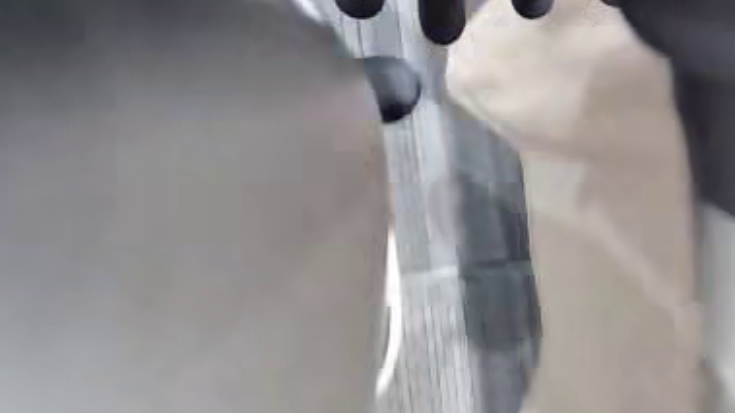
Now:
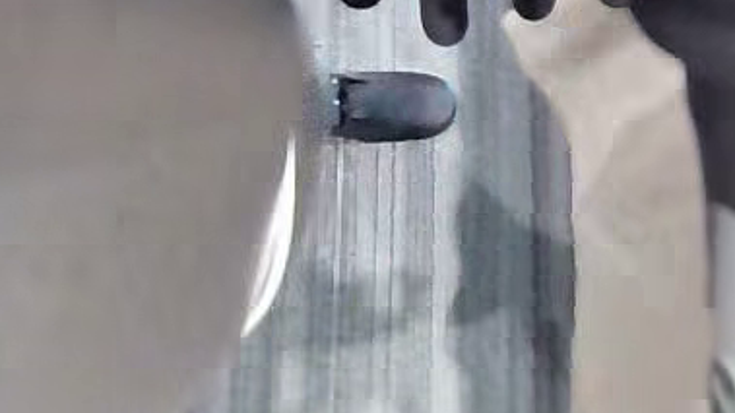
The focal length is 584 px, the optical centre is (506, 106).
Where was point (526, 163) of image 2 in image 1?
out of view
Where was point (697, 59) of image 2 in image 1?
on the gripper
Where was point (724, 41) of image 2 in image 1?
on the gripper
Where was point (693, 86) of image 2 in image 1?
on the gripper
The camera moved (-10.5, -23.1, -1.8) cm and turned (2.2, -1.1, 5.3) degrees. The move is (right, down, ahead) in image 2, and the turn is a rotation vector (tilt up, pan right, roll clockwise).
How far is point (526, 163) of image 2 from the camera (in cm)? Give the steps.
Same point in image 1: out of view, so can't triangulate
Estimated depth: about 63.0 cm
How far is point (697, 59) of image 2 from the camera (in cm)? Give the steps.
Same point in image 1: it moves with the camera, so can't triangulate
Estimated depth: about 6.2 cm
